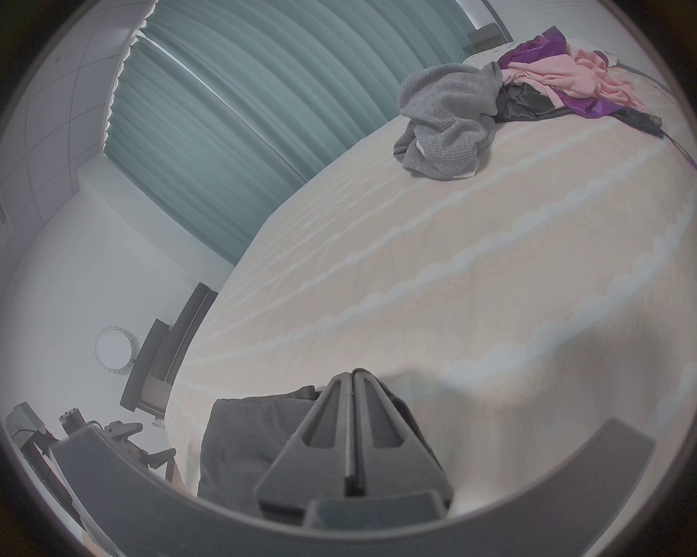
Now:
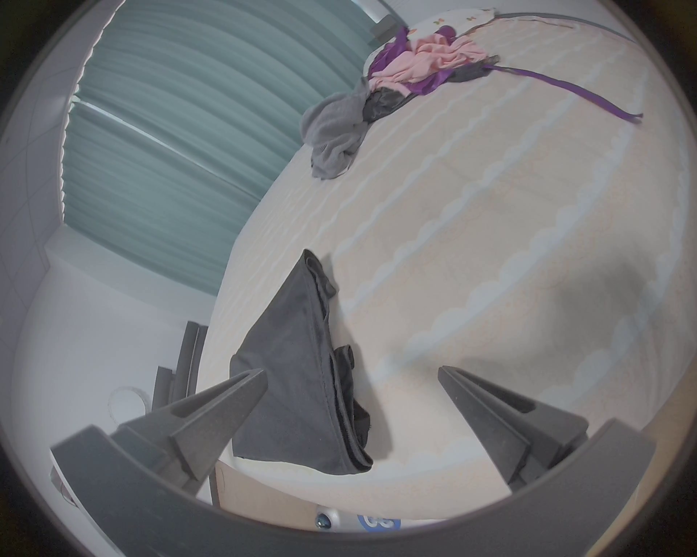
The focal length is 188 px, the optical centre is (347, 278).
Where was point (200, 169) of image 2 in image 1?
[252, 133]
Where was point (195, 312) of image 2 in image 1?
[209, 276]
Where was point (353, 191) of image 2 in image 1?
[507, 220]
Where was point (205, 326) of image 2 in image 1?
[215, 293]
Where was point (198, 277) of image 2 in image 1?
[222, 242]
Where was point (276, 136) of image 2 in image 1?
[342, 119]
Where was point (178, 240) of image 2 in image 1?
[212, 200]
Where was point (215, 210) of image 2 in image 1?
[257, 180]
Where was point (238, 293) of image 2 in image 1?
[249, 291]
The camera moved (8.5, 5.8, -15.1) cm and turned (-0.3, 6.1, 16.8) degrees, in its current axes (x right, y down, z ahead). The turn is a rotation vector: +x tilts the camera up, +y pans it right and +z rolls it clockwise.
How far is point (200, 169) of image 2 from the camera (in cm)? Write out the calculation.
Same point in image 1: (252, 133)
Lens distortion: too large to triangulate
Depth by eye: about 119.7 cm
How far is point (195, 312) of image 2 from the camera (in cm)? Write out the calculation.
Same point in image 1: (209, 276)
Lens distortion: too large to triangulate
Depth by eye: about 197.6 cm
